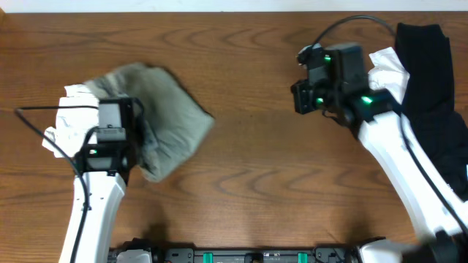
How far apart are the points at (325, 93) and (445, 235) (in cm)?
31.9
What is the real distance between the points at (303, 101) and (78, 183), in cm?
43.9
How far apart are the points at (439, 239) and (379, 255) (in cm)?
22.4
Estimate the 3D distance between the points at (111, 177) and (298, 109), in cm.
38.5
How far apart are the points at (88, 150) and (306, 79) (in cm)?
43.9
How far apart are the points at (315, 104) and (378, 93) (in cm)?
15.0
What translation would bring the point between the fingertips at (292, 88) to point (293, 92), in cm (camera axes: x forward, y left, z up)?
-1.1, -0.2, -1.1
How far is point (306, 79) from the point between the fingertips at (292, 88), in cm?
8.5
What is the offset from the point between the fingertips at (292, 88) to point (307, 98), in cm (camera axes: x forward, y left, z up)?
-9.6, -1.5, -3.3
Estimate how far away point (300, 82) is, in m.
0.701
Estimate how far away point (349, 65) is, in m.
0.555
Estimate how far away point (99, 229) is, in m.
0.456
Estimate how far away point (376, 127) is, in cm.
50.1
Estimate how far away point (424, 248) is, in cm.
41.1
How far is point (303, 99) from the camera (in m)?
0.680
